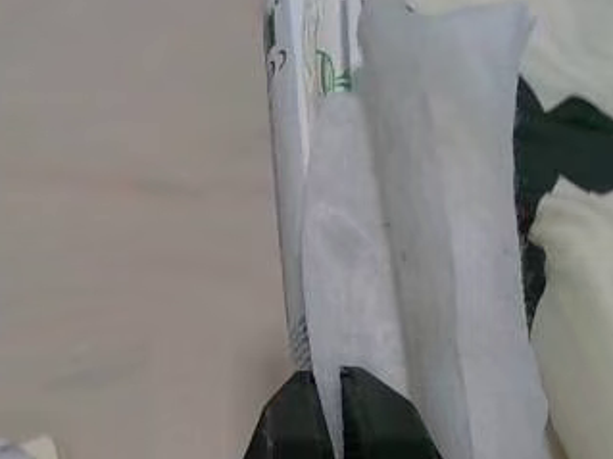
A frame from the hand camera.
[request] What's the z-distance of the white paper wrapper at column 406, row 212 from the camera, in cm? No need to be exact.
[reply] 13
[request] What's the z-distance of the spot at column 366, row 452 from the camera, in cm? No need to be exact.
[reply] 8
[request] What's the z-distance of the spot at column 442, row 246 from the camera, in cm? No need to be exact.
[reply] 13
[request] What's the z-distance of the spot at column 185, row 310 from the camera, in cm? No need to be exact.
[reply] 43
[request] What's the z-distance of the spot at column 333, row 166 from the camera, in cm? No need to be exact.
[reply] 13
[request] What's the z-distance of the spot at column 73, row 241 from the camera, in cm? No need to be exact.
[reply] 47
